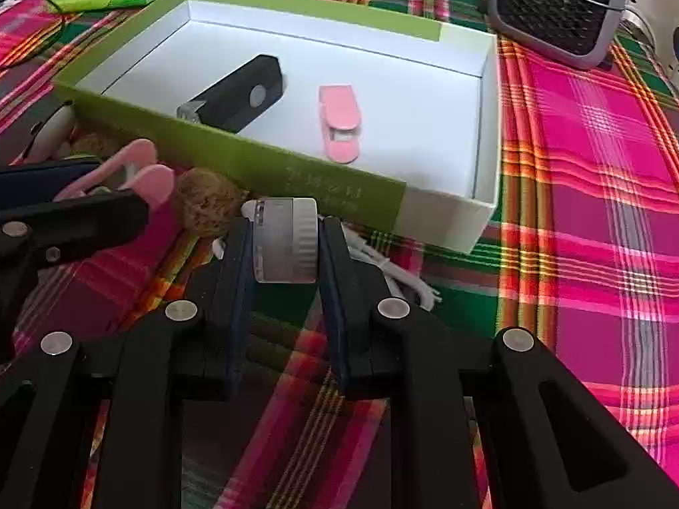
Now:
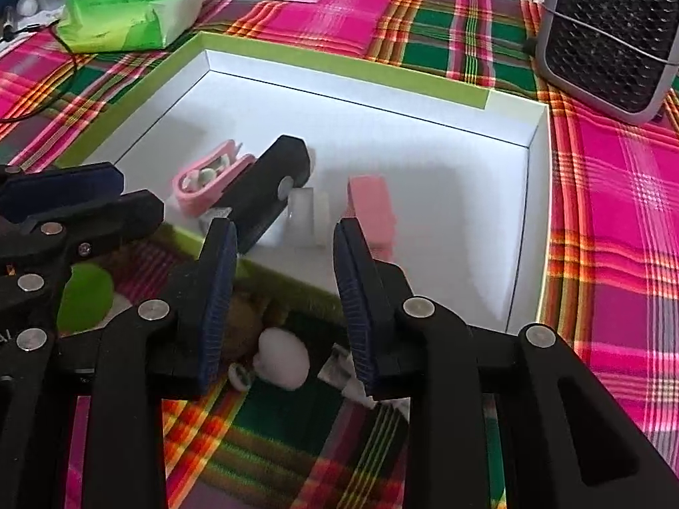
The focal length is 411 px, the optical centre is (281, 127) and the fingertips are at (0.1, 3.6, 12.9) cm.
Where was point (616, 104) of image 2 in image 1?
[563, 47]
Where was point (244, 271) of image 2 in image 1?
[226, 149]
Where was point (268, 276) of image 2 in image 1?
[248, 149]
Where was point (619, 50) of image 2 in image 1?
out of view
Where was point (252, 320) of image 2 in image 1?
[236, 192]
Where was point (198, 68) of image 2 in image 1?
[180, 16]
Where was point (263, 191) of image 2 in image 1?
[241, 94]
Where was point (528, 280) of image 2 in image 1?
[487, 174]
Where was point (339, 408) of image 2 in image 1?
[313, 298]
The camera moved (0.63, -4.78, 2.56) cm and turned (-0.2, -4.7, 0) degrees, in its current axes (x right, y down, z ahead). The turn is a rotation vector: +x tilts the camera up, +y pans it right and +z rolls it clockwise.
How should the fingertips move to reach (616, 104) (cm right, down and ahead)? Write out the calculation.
In image 1: (563, 47)
Lens distortion: too large to triangulate
Depth by eye ≈ 22.4 cm
Right of the camera ≈ 24.3 cm
Down from the camera ≈ -1.7 cm
From the fingertips = (right, down, depth) - fingertips = (24.3, -1.7, 22.4) - (0.1, 3.6, 12.9) = (24.2, -5.3, 9.5) cm
Between the fingers? no
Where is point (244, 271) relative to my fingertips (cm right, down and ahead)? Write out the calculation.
In image 1: (226, 149)
Lens distortion: small
Corrected for the turn = (226, 149) rotated by (0.2, 4.7, 0) degrees = (260, 147)
Disparity in y = 147 - 271 = -124 px
Pixels from centre = 147 - 127 = 20 px
Depth = (focal length × move down - pixels from centre × move ahead) / disparity = (411 × (-4.78) - 20 × 2.56) / (-124) = (-1964.58 - 51.2) / (-124) = -2015.78 / (-124) = 16.3 cm
Right of the camera ≈ -1.5 cm
Down from the camera ≈ 5.9 cm
From the fingertips = (right, down, depth) - fingertips = (-1.5, 5.9, 16.3) - (0.1, 3.6, 12.9) = (-1.6, 2.3, 3.4) cm
Between the fingers? no
